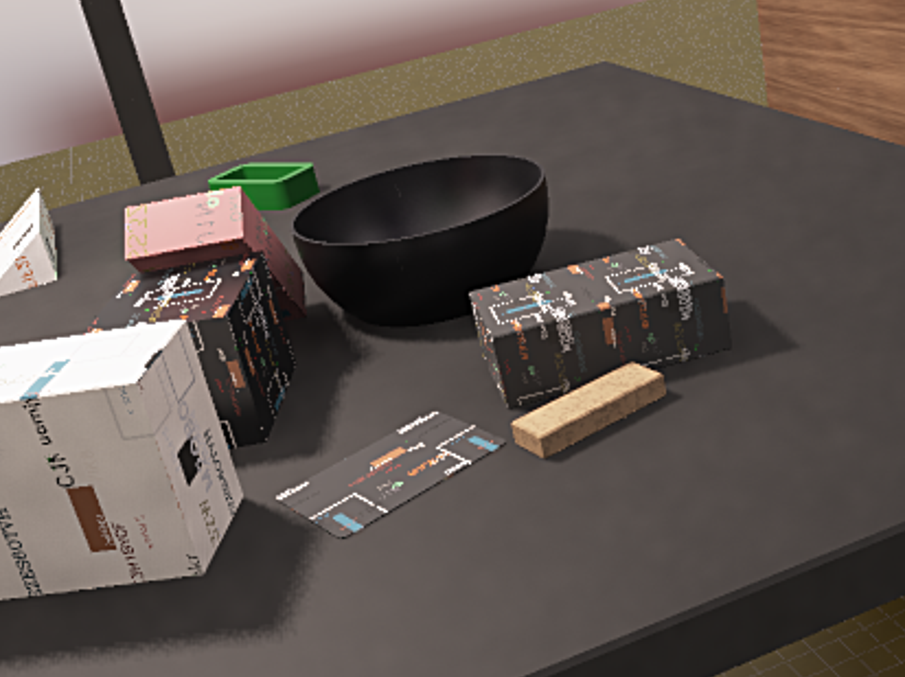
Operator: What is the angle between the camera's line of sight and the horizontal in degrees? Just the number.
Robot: 23
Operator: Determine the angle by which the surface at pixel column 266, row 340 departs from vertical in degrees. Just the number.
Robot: 0
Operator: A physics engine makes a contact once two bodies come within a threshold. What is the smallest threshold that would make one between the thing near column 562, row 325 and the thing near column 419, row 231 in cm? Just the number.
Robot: 4.0
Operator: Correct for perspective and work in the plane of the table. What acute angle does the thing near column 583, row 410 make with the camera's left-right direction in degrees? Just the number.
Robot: 32
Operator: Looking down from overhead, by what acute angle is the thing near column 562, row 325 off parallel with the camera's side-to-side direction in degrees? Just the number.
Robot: 9
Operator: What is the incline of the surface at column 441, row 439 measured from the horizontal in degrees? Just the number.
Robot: 0
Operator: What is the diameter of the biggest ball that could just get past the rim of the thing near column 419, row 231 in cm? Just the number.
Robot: 14.3
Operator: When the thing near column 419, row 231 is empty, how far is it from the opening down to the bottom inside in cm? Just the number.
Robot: 5.5
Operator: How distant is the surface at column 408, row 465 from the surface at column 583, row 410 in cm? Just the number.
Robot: 7.8
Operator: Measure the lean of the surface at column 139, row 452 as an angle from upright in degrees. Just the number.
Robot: 0
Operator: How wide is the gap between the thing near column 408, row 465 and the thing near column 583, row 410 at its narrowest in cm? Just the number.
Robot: 0.5
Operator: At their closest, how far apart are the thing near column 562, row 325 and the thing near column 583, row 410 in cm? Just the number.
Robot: 0.7
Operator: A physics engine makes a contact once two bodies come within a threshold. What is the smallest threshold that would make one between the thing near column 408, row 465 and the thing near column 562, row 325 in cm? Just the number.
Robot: 1.9
